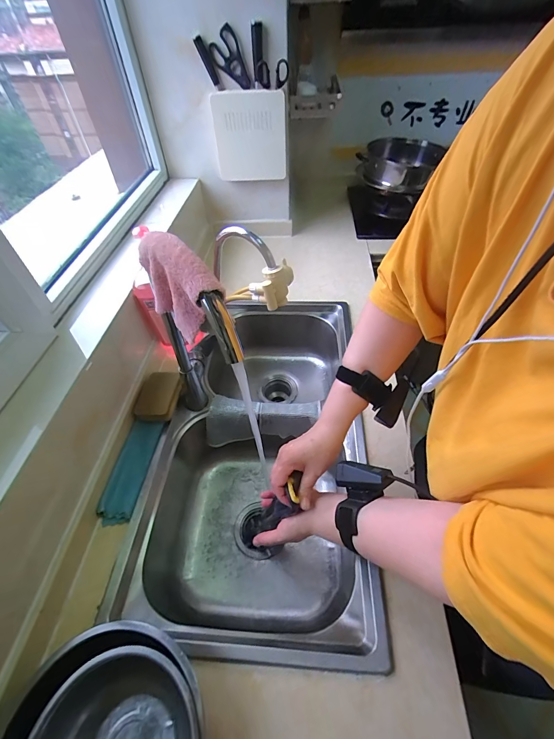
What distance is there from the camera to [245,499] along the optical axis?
2.429ft

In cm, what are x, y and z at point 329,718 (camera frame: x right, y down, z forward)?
(6.3, 42.4, 39.6)

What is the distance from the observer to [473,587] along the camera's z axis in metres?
0.249

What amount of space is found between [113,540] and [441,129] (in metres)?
1.566

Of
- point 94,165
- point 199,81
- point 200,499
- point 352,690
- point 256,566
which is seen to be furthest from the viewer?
point 94,165

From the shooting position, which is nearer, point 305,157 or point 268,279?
point 268,279

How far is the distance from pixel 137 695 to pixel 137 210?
937mm

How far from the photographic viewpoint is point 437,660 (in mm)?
415

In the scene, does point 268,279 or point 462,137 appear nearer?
point 462,137

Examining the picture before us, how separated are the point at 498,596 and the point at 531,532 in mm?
60

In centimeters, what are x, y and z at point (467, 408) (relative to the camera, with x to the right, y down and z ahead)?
(19.5, 4.0, 33.4)

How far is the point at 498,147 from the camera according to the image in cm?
24.3

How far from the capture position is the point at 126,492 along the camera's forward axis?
0.563 m

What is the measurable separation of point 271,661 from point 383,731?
14.8cm

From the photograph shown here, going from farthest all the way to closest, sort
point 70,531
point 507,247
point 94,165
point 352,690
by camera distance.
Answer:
point 94,165 → point 70,531 → point 352,690 → point 507,247

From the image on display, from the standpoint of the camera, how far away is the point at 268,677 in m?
0.413

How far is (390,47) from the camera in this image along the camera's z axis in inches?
39.57

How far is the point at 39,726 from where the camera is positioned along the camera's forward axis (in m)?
0.347

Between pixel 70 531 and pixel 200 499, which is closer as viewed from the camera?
pixel 70 531

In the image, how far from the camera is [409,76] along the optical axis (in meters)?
1.046

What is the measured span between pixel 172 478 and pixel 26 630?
333 mm

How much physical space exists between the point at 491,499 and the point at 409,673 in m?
0.311

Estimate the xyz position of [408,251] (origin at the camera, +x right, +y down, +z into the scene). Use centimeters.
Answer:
(14.9, -13.4, 36.9)
